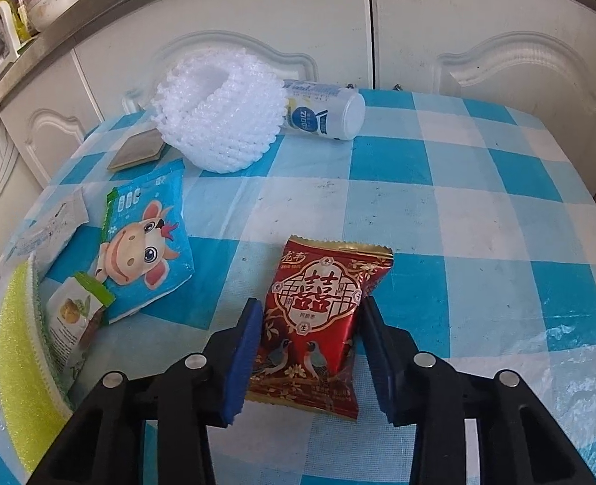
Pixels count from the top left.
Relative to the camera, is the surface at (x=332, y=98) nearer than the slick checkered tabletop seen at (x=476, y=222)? no
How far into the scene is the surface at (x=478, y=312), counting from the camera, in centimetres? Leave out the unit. 11.7
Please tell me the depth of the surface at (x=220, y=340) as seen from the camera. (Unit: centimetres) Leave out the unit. 9.2
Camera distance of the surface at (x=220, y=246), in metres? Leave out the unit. 0.164
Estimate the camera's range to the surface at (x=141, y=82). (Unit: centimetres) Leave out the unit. 30.7
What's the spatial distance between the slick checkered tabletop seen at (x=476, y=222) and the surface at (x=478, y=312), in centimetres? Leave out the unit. 6.0
